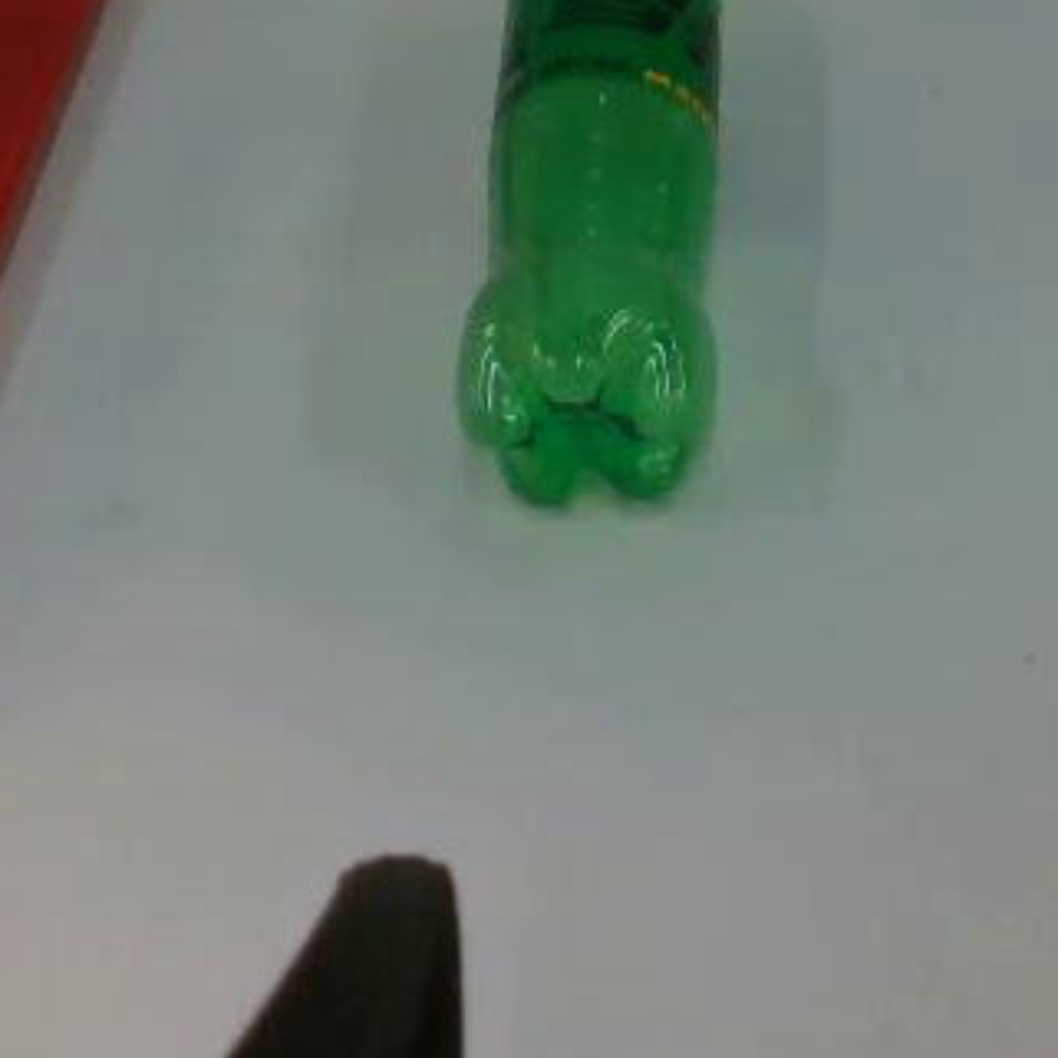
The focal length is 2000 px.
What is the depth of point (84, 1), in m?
0.615
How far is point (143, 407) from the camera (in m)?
0.519
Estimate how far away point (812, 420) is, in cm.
50.2
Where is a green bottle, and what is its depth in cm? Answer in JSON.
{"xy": [588, 354], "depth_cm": 45.4}
